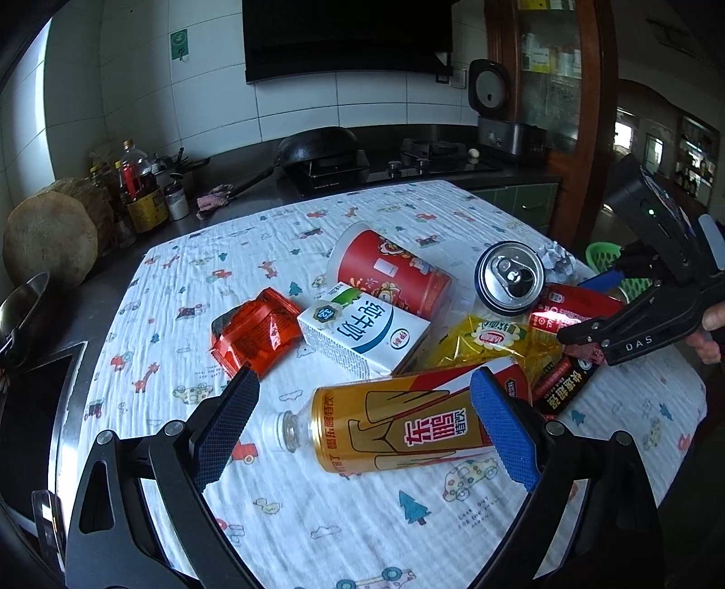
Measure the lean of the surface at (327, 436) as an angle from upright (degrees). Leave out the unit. 57
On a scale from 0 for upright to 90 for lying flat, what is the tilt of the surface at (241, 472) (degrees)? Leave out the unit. 90
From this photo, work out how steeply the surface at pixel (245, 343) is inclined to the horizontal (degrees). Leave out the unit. 25
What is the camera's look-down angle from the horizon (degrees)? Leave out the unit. 39
